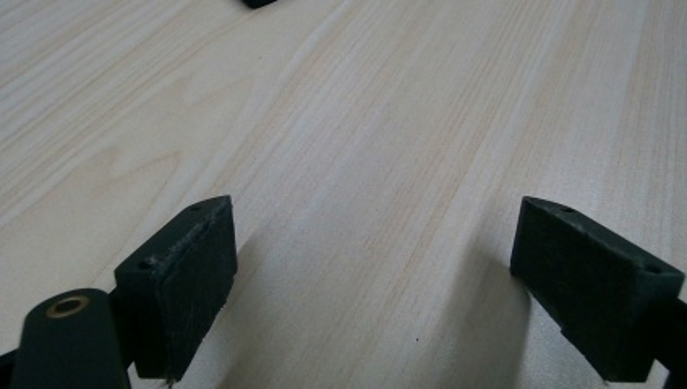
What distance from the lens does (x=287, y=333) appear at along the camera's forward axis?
9.7cm

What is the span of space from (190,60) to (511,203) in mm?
135

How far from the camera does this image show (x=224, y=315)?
0.099m

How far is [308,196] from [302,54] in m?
0.067

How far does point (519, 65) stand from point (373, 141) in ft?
0.240

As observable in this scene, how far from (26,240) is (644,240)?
0.634 feet

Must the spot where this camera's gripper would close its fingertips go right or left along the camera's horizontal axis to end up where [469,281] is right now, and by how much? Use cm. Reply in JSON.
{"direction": "right", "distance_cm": 2.8}

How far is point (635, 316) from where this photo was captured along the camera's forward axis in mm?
61

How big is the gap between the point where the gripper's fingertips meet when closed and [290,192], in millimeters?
29

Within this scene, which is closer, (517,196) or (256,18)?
(517,196)

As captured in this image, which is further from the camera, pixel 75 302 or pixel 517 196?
pixel 517 196

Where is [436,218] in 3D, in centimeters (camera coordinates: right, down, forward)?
(3.0, 0.7, 11.3)

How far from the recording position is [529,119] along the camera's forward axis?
0.432 feet

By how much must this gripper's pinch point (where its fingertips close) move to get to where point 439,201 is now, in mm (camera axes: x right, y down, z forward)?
(22, -5, 2)

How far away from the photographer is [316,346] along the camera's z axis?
3.77 inches

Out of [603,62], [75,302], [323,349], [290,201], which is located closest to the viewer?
[75,302]

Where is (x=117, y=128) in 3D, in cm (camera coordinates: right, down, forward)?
(-8.3, -2.4, 12.8)

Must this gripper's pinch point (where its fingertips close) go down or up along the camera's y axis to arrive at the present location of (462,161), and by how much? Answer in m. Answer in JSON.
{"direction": "up", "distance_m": 0.019}

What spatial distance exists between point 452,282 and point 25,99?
16.9 centimetres

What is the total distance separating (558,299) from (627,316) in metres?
0.016

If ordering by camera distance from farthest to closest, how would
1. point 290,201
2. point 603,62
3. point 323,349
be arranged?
point 603,62 → point 290,201 → point 323,349

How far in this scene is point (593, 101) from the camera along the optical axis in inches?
5.36

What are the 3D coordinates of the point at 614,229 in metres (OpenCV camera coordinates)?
(0.087, 0.011, 0.112)

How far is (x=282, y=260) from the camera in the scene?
0.107 m

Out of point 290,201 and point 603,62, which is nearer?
point 290,201

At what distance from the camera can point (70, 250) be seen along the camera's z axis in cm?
10.7

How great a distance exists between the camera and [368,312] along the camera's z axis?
0.100 meters
